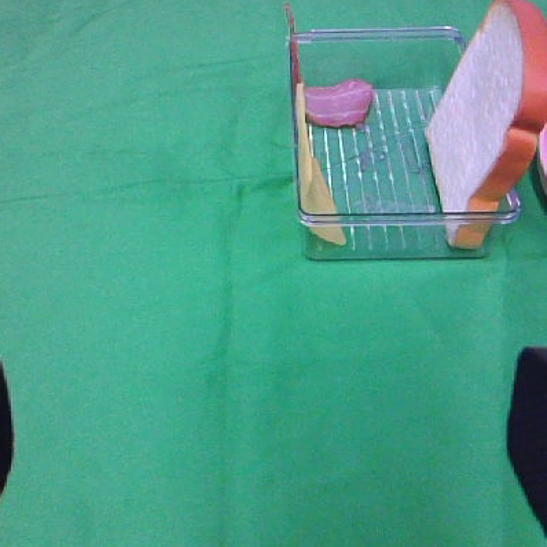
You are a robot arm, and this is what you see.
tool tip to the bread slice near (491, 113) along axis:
29.0 cm
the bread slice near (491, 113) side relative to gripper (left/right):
right
